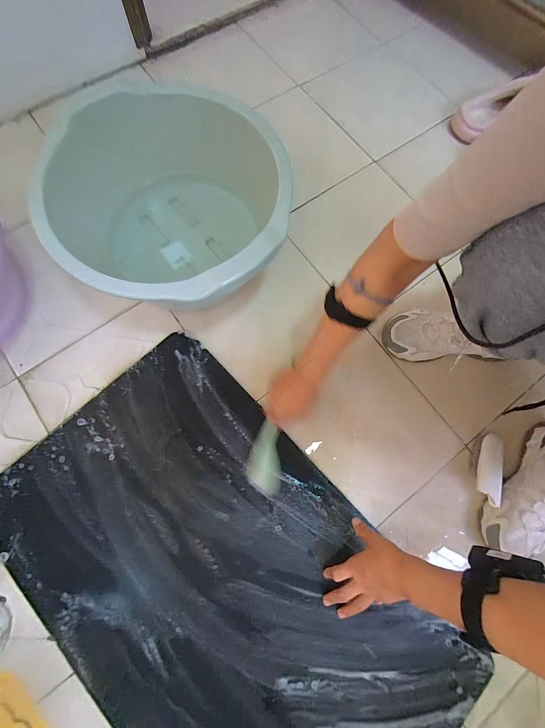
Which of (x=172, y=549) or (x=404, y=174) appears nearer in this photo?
(x=172, y=549)

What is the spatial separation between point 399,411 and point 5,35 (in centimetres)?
120.1

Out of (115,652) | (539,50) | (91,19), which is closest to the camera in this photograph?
(115,652)

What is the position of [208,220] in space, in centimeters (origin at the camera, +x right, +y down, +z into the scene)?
(-12.7, -28.7, 57.0)

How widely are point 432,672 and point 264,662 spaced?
0.844 feet

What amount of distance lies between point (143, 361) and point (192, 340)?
0.318ft

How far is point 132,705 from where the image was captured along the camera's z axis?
16.27 inches

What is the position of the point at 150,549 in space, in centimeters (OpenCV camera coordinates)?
(-19.7, 29.9, 46.2)

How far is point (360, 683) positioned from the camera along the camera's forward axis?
1.412 ft

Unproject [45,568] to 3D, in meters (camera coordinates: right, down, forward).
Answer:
(-0.359, 0.323, 0.453)

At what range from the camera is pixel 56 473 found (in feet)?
1.60

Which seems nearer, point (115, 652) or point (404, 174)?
point (115, 652)

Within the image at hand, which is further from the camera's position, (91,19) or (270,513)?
(91,19)

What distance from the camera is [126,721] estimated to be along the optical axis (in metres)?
0.41

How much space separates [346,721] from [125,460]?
1.692ft

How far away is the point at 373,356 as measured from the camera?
0.54 m

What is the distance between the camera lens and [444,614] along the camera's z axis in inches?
12.63

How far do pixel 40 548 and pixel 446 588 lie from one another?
58.6cm

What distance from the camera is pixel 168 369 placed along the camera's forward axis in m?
0.54

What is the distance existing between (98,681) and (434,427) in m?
0.67

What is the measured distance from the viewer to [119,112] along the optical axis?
0.47 m

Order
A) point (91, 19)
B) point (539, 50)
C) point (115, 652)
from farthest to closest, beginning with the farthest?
point (539, 50), point (91, 19), point (115, 652)

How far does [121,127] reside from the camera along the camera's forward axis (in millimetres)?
485
